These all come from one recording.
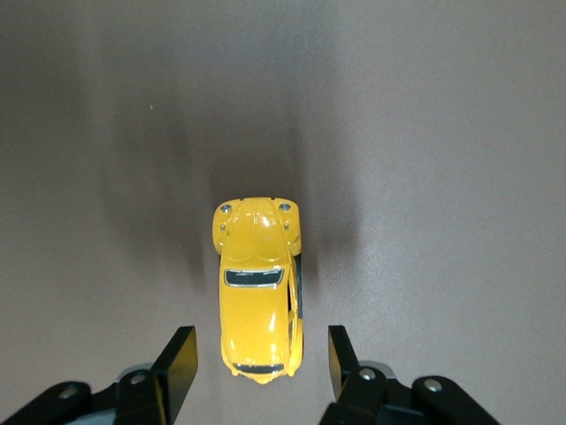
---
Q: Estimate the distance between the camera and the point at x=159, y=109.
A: 19.3 cm
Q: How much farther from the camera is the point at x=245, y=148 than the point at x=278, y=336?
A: 3.3 cm
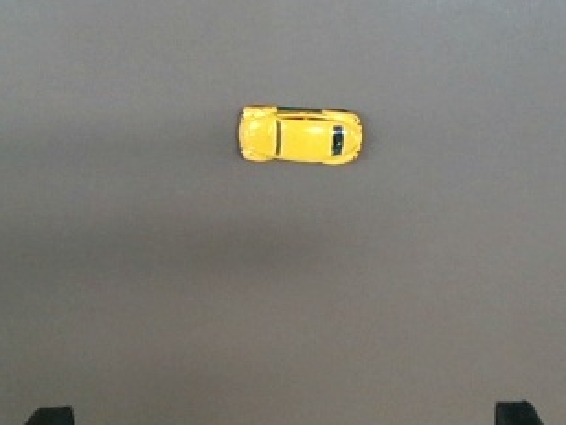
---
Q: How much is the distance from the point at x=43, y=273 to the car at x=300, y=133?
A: 29.3 cm
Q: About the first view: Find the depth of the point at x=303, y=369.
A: 20.7 cm
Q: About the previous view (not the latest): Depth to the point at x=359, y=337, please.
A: 20.2 cm
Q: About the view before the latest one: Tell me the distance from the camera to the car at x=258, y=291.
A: 15.7 cm
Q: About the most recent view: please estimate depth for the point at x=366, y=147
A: 62.8 cm
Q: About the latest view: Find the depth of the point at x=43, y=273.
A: 70.0 cm
